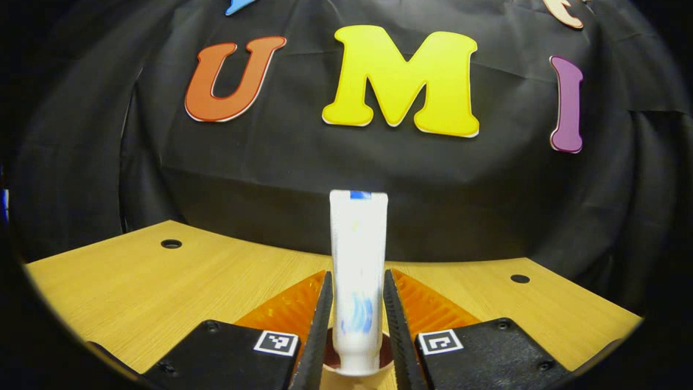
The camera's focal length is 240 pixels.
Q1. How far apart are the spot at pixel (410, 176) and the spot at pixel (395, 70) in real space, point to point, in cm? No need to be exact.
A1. That's roughly 27 cm.

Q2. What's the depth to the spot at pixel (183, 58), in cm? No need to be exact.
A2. Looks like 47 cm.

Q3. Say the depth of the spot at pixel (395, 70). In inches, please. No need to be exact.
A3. 18 in.

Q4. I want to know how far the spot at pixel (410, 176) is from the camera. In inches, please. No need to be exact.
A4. Maybe 18 in.

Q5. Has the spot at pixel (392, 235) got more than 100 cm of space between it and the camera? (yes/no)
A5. No

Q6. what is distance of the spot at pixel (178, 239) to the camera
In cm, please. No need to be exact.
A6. 45 cm from the camera.

